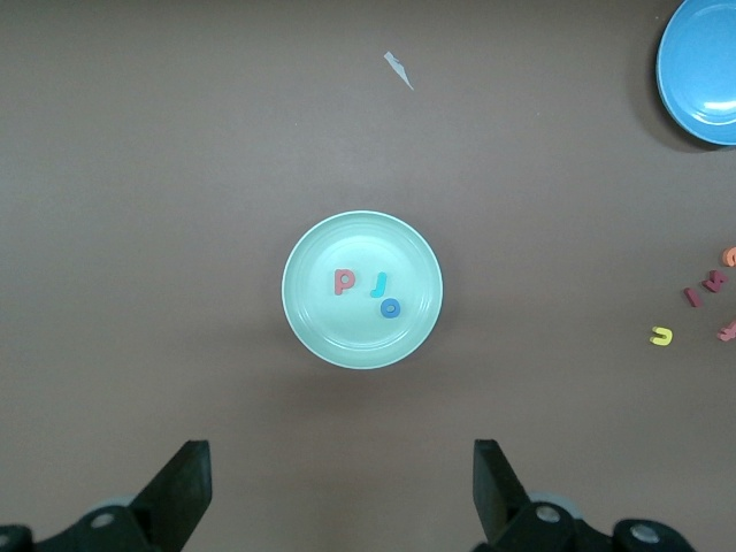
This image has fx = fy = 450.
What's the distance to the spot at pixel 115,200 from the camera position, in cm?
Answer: That's 54.9 cm.
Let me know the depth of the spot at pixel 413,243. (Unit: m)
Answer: Depth: 0.549 m.
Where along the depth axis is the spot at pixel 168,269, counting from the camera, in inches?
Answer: Somewhere near 22.1 in.
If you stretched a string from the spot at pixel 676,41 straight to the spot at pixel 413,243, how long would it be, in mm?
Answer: That's roughly 407 mm.
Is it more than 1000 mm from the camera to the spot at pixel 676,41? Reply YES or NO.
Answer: NO
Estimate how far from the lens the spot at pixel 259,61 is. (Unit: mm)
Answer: 537 mm or so.
